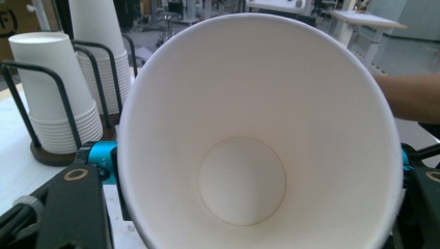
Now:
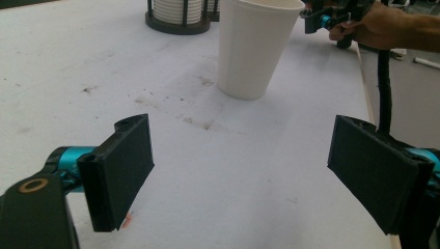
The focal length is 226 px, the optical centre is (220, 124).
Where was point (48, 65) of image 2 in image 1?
out of view
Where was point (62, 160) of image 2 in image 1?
on the gripper
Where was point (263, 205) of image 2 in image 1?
out of view
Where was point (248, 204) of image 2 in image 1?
out of view
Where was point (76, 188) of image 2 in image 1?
on the gripper
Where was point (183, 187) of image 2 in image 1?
out of view
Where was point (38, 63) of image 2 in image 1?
out of view
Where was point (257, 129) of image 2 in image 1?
out of view
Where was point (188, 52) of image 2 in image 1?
hidden
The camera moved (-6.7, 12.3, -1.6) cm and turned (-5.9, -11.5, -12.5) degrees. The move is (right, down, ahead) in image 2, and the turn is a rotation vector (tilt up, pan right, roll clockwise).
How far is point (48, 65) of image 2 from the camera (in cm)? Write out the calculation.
Same point in image 1: out of view, so can't triangulate
Depth by eye ≈ 23.1 cm
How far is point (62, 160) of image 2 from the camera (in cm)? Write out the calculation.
Same point in image 1: it moves with the camera, so can't triangulate
Depth by eye ≈ 7.4 cm
